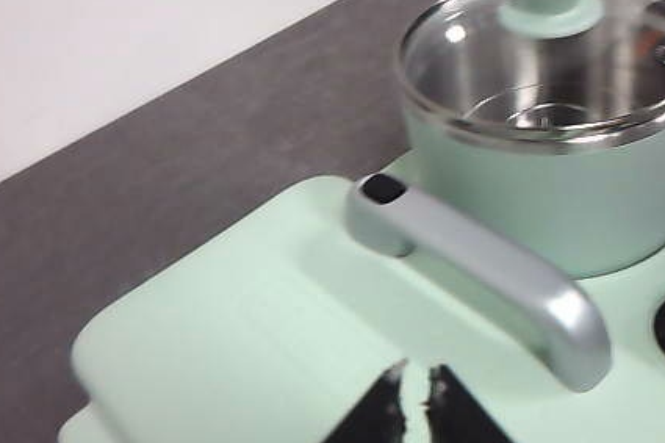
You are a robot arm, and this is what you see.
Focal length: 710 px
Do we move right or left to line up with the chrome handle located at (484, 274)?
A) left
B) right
B)
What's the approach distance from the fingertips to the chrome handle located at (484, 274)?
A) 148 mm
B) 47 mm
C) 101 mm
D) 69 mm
A)
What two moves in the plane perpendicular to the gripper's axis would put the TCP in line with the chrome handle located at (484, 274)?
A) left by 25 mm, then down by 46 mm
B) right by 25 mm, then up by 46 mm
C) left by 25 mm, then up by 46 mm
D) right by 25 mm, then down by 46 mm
D)
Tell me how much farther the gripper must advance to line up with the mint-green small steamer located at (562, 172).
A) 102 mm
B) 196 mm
B)
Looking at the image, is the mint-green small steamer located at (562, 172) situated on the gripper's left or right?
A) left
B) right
B)
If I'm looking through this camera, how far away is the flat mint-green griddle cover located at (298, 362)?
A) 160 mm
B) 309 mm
B)
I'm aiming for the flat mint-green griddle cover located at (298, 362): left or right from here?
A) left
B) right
A)
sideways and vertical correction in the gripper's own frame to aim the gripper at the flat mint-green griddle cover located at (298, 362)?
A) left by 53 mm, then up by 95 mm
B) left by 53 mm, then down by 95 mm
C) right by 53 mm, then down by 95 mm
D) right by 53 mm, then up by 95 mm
B)
